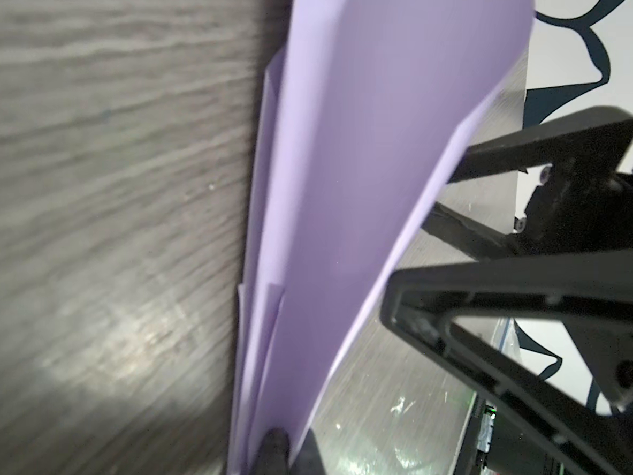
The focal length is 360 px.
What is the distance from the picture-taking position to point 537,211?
0.474 feet

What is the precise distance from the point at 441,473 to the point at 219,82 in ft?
1.113

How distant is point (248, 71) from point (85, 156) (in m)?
0.036

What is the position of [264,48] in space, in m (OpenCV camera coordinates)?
(-0.011, -0.036, 0.074)

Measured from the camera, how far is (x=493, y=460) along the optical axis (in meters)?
0.391

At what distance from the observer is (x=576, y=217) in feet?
0.447

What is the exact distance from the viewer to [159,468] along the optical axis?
0.065 meters

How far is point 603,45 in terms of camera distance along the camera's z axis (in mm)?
487

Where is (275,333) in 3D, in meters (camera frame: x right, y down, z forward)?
(-0.010, 0.021, 0.085)

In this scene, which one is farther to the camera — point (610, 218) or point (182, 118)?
point (610, 218)

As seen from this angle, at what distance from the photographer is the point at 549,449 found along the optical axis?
8.9 centimetres

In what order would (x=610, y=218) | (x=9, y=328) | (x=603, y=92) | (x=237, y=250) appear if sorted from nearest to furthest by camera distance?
(x=9, y=328), (x=237, y=250), (x=610, y=218), (x=603, y=92)

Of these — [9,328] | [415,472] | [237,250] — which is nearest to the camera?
[9,328]

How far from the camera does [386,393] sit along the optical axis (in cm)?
17.1

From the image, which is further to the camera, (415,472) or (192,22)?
(415,472)

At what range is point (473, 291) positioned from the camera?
0.083 meters

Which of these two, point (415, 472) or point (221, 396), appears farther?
point (415, 472)

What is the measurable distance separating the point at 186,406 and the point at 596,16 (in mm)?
620

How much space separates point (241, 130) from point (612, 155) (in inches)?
4.83

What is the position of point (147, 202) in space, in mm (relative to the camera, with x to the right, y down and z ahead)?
(-28, -6, 58)

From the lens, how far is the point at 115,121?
52mm

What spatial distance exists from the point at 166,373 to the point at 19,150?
0.138ft
